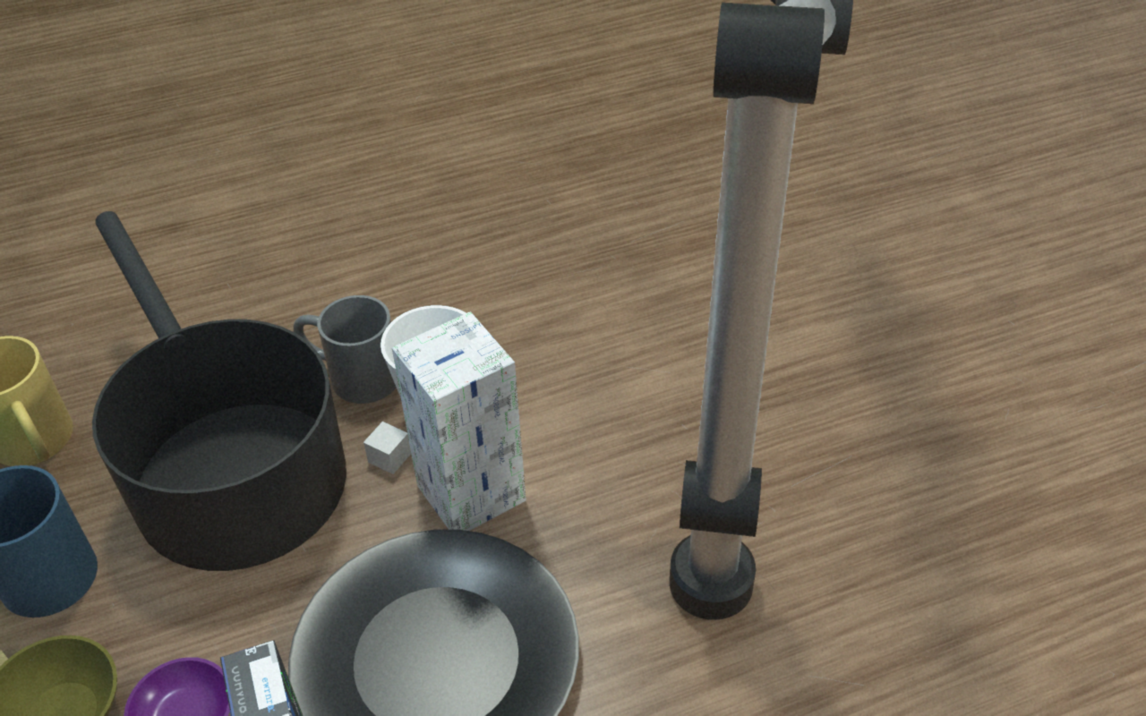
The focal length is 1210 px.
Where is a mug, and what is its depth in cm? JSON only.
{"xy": [354, 362], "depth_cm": 114.0}
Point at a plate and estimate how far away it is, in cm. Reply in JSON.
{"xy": [436, 632], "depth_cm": 99.9}
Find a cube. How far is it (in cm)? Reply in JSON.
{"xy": [387, 447], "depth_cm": 110.5}
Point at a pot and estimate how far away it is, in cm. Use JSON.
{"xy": [218, 432], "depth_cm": 115.5}
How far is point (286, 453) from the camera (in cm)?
113.6
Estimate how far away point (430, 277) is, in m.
1.308
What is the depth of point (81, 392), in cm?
120.1
